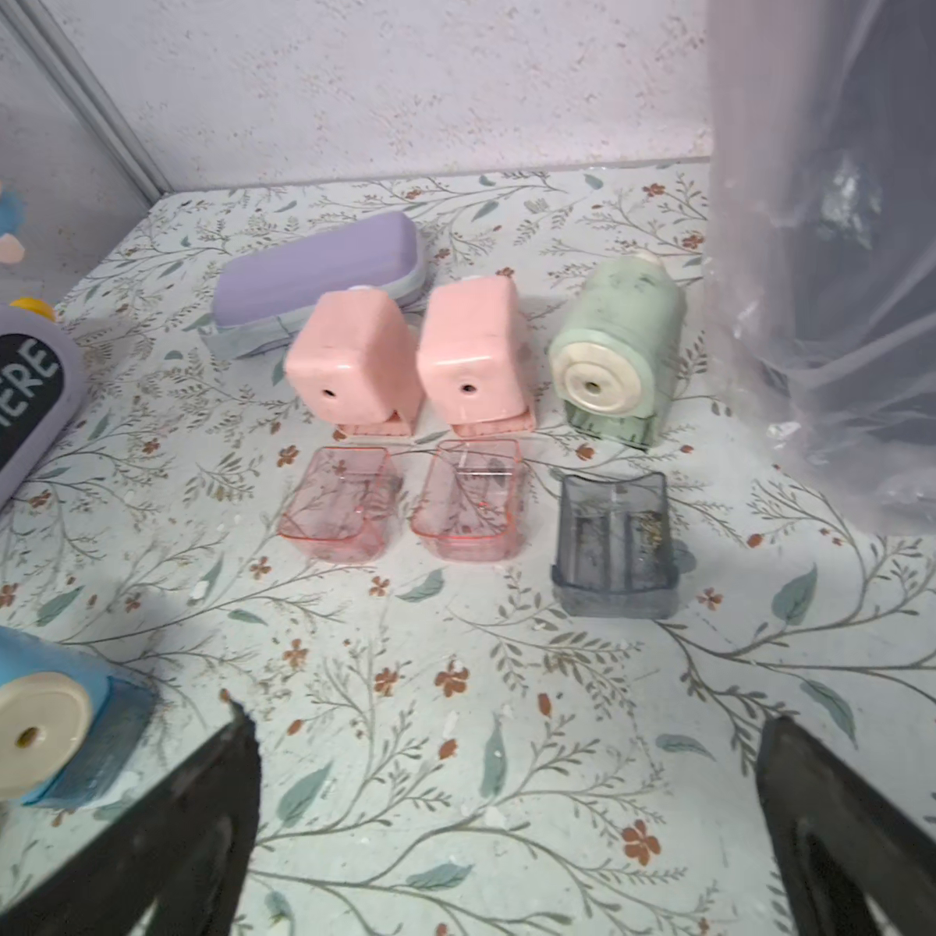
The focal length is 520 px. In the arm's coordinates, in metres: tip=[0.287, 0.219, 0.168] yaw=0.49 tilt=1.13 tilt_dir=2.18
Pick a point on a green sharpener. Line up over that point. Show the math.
Green sharpener: pixel (618, 355)
Where the gripper would land: (609, 830)
Offset right in the picture ~ 0.030 m
Offset up in the picture ~ 0.167 m
Picture right, in the arm's axes = (cos(yaw), sin(yaw)) = (cos(0.49), sin(0.49)) = (0.882, 0.471)
Picture up, in the arm's axes = (-sin(yaw), cos(yaw)) = (-0.471, 0.882)
Move = offset right * picture right + offset up * picture up = 0.030 * (0.882, 0.471) + 0.167 * (-0.471, 0.882) = (-0.052, 0.161) m
Target = tip + move = (0.287, 0.219) + (-0.052, 0.161) = (0.235, 0.380) m
Distance to move = sqrt((-0.052)**2 + 0.161**2) = 0.169 m
Lined up before the move (within 0.02 m)? 0.169 >= 0.02, so no
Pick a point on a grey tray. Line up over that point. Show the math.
Grey tray: pixel (614, 541)
Where the gripper would land: (609, 830)
Offset right in the picture ~ 0.015 m
Offset up in the picture ~ 0.122 m
Picture right, in the arm's axes = (cos(yaw), sin(yaw)) = (cos(0.49), sin(0.49)) = (0.882, 0.471)
Picture up, in the arm's axes = (-sin(yaw), cos(yaw)) = (-0.471, 0.882)
Move = offset right * picture right + offset up * picture up = 0.015 * (0.882, 0.471) + 0.122 * (-0.471, 0.882) = (-0.044, 0.115) m
Target = tip + move = (0.287, 0.219) + (-0.044, 0.115) = (0.243, 0.334) m
Distance to move = sqrt((-0.044)**2 + 0.115**2) = 0.123 m
Lined up before the move (within 0.02 m)? 0.123 >= 0.02, so no
